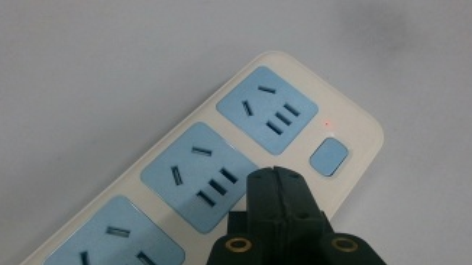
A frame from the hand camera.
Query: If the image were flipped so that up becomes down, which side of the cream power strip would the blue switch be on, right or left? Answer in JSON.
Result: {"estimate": "right"}
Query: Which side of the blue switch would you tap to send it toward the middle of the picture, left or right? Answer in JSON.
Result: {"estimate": "right"}
